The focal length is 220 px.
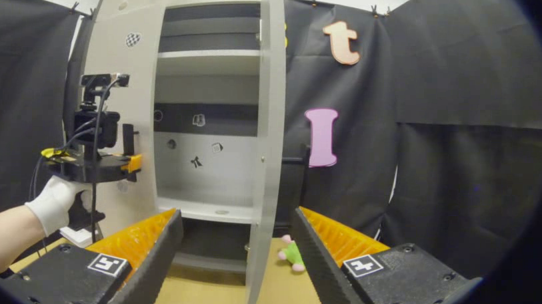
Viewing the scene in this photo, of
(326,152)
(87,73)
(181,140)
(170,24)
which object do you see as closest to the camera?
(87,73)

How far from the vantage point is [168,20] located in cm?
12.0

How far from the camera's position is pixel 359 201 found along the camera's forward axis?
0.300 m

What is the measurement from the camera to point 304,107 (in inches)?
10.51

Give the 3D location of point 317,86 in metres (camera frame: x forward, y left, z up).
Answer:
(0.262, -0.063, 0.094)

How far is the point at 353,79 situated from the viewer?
264mm

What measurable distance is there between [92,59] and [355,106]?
11.74 inches

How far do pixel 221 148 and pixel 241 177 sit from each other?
4.2 centimetres

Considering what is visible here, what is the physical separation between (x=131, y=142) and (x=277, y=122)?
4.08 inches

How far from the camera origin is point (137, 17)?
9.6cm

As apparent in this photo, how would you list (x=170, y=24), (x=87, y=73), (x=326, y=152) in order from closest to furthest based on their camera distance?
(x=87, y=73) → (x=170, y=24) → (x=326, y=152)

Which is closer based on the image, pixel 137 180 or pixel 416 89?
pixel 137 180

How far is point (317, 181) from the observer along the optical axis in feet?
0.955

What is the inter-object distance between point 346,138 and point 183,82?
0.220 metres

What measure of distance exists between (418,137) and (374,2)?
0.881 feet

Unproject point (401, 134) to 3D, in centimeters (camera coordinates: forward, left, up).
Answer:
(27.5, -19.4, 2.4)

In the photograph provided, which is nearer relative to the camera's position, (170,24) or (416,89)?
(170,24)

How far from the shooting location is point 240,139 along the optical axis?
21.6 centimetres

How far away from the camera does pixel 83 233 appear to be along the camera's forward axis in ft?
0.458

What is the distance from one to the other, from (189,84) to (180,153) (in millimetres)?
84

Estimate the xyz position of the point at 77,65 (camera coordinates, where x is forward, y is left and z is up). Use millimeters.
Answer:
(191, 280, 139)

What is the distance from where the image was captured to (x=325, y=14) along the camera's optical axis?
249 millimetres

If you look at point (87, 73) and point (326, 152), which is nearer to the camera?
point (87, 73)
